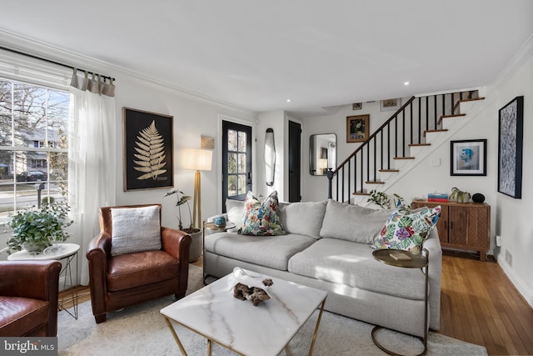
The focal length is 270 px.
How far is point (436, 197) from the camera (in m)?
4.047
